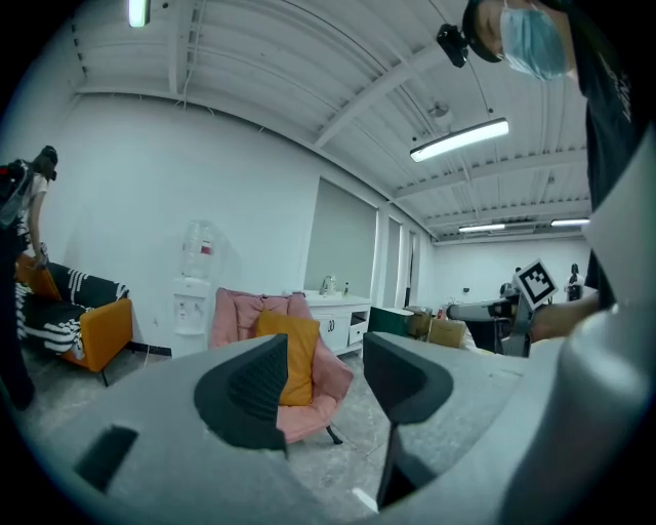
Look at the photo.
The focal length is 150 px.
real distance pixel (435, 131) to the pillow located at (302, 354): 2.7 m.
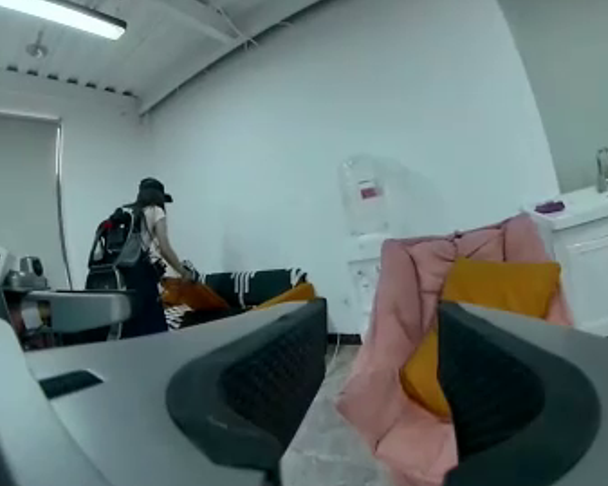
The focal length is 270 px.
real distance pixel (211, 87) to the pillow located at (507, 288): 3.0 m.
